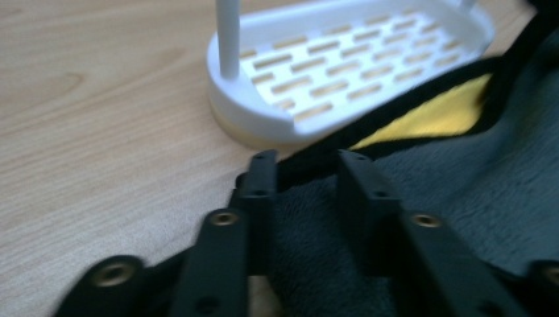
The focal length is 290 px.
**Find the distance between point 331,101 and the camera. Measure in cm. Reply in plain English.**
The depth is 13.4 cm.

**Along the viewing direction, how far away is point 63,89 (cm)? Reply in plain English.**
I'd estimate 13.4 cm.

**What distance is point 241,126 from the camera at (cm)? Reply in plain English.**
11.8 cm or so.

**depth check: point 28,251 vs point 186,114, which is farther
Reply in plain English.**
Point 186,114 is more distant.

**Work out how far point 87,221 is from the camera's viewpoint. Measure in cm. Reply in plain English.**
That's 10.3 cm.

